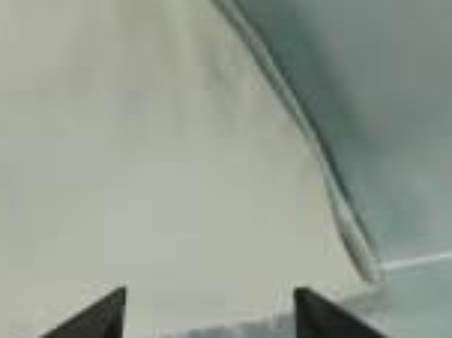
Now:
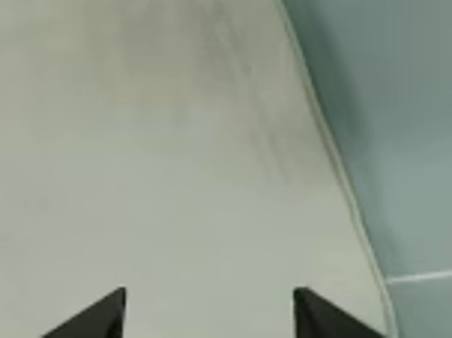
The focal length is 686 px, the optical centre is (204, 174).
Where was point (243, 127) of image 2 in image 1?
[219, 124]
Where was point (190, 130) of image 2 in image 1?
[173, 129]
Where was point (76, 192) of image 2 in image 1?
[83, 192]
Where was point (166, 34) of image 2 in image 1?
[144, 41]
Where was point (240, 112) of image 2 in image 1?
[215, 110]
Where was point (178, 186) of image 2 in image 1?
[169, 183]
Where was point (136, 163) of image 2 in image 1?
[131, 162]
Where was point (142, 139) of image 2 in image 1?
[134, 139]
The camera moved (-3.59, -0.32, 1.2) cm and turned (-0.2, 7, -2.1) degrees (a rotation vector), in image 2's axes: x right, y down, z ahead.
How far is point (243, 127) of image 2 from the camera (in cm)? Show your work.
Match in image 1: (219, 124)
Lens distortion: small
Corrected for the turn = (219, 124) rotated by (0.2, -7, 2.1) degrees = (137, 120)
Parallax in x = 137 - 243 = -106 px
Pixels from centre = 137 - 204 = -67 px
Depth = (focal length * move right - pixels from centre * move ahead) / parallax = (686 * (-3.59) - (-67) * 1.2) / (-106) = (-2462.74 - (-80.4)) / (-106) = -2382.34 / (-106) = 22.5 cm
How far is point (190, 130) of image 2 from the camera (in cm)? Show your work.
Match in image 1: (173, 129)
Lens distortion: small
Corrected for the turn = (173, 129) rotated by (0.2, -7, 2.1) degrees = (90, 123)
Parallax in x = 90 - 190 = -100 px
Pixels from centre = 90 - 204 = -114 px
Depth = (focal length * move right - pixels from centre * move ahead) / parallax = (686 * (-3.59) - (-114) * 1.2) / (-100) = (-2462.74 - (-136.8)) / (-100) = -2325.94 / (-100) = 23.3 cm
